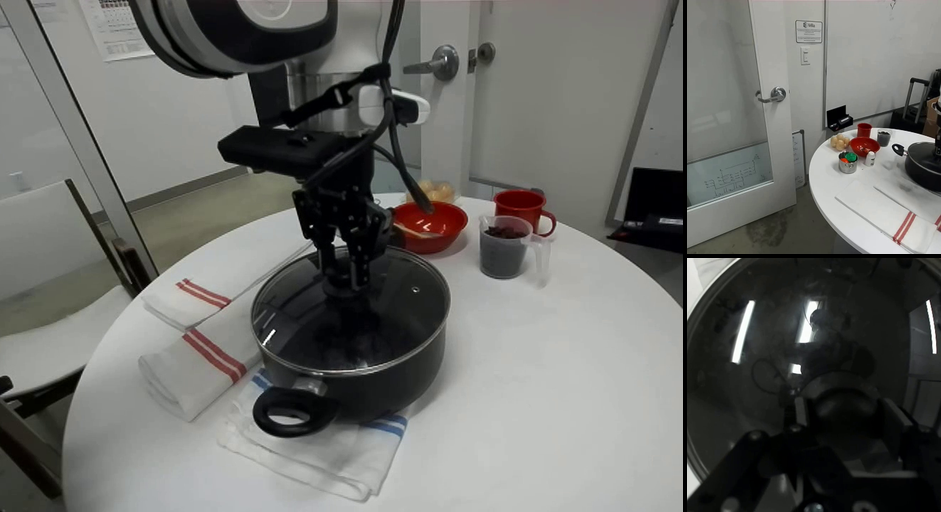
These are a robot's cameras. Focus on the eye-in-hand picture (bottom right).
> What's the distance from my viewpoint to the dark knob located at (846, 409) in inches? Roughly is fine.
Somewhere near 6 inches.
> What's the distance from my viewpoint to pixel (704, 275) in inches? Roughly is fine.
Somewhere near 11 inches.
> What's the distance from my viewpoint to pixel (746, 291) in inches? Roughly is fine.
Somewhere near 8 inches.
